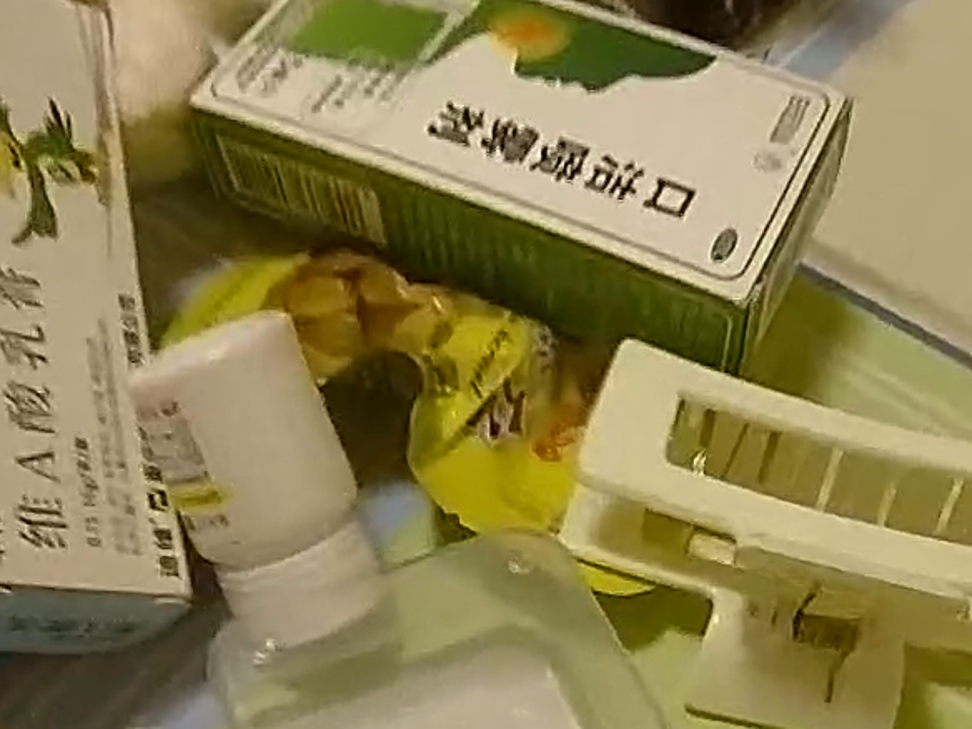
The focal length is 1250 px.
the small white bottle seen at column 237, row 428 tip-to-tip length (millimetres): 50
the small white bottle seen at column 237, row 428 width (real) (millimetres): 27
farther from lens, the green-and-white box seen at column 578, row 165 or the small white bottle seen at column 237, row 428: green-and-white box
